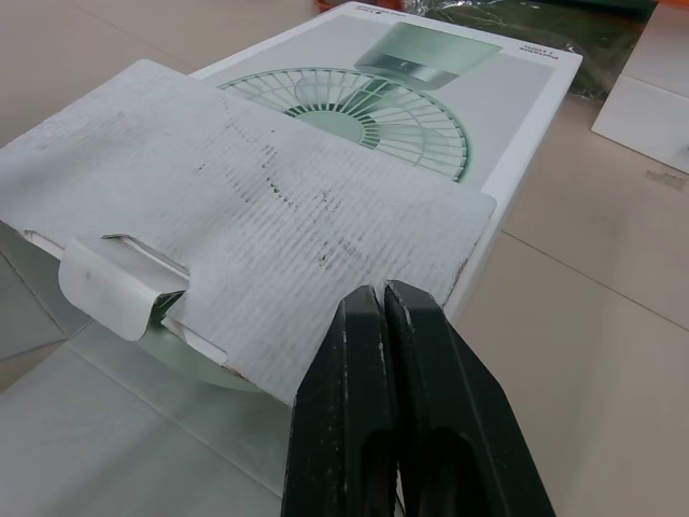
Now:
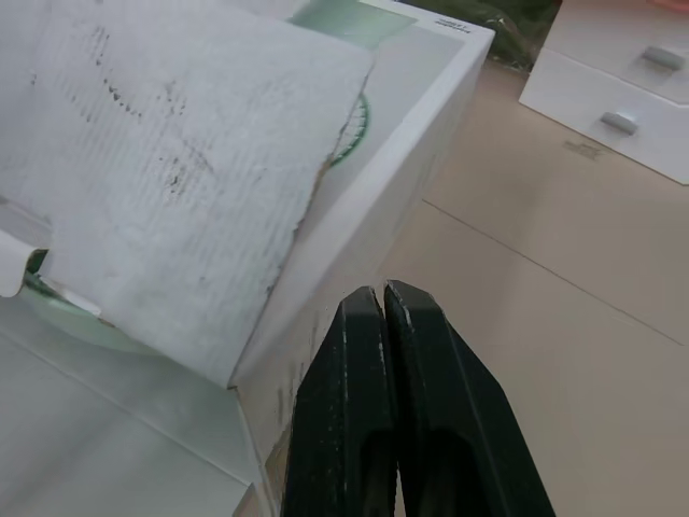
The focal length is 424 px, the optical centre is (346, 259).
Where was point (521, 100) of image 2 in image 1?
[594, 129]
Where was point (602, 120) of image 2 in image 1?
[687, 149]
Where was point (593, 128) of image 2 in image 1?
[677, 157]
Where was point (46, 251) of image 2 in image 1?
[175, 297]
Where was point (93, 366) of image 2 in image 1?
[178, 402]
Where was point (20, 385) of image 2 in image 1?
[110, 418]
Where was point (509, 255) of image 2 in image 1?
[600, 294]
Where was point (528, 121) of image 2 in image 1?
[603, 150]
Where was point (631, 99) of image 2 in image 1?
out of view
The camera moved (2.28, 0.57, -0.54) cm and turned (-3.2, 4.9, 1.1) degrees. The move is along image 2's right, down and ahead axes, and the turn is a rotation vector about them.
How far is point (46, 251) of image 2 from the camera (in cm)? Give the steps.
Same point in image 1: (175, 297)
Lens distortion: small
With the camera's turn undone = (175, 297) rotated by (3.2, -4.9, -1.1) degrees = (133, 278)
Parallax in x = 133 − 46 = 87 px
Pixels from centre = 133 − 346 = -213 px
Depth = (focal length × move right − pixels from centre × move ahead) / parallax = (424 × 2.28 − (-213) × (-0.54)) / 87 = (966.72 − 115.02) / 87 = 851.7 / 87 = 9.8 cm
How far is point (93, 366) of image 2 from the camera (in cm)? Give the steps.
Same point in image 1: (178, 402)
Lens distortion: small
With the camera's turn undone = (178, 402) rotated by (3.2, -4.9, -1.1) degrees = (141, 385)
Parallax in x = 141 − 93 = 48 px
Pixels from centre = 141 − 346 = -205 px
Depth = (focal length × move right − pixels from centre × move ahead) / parallax = (424 × 2.28 − (-205) × (-0.54)) / 48 = (966.72 − 110.7) / 48 = 856.02 / 48 = 17.8 cm
